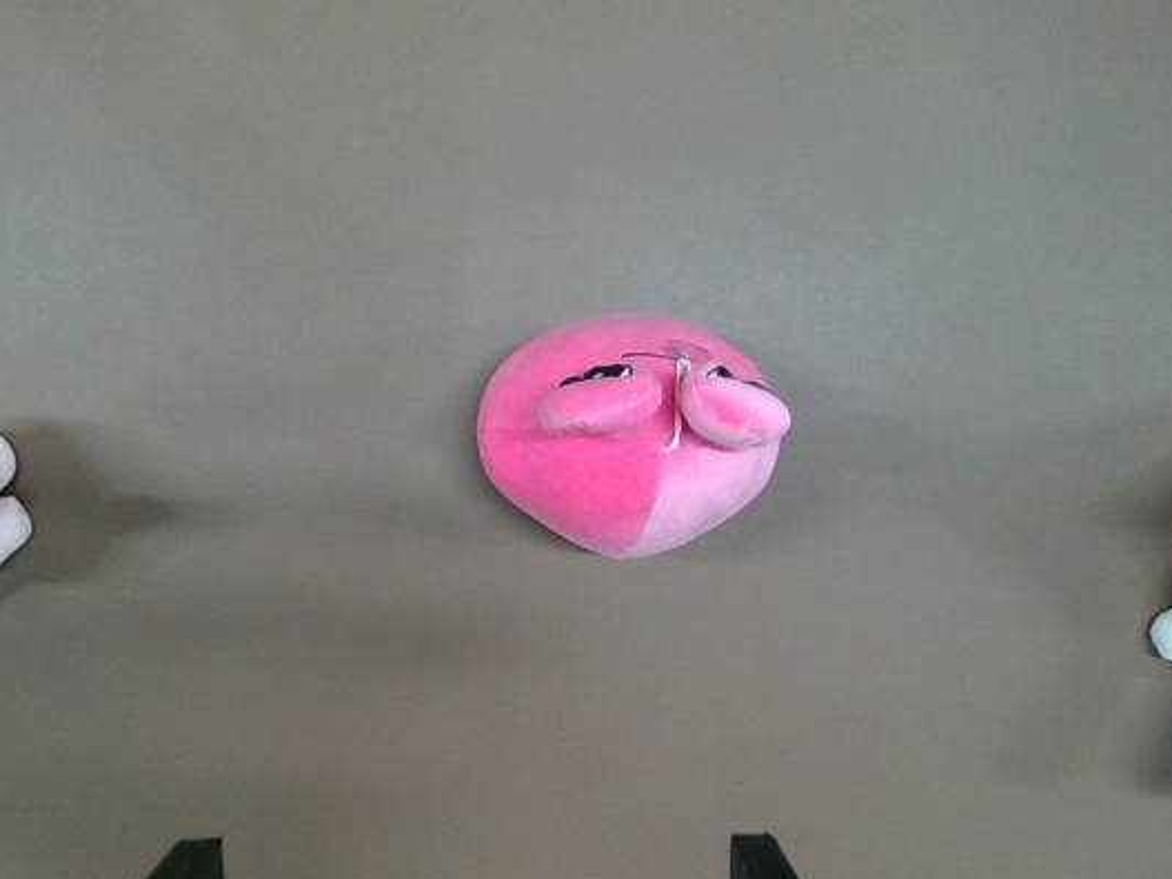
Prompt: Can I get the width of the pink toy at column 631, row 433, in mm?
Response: About 170 mm across.

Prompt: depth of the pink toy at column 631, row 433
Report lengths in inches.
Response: 18.2 in or so.

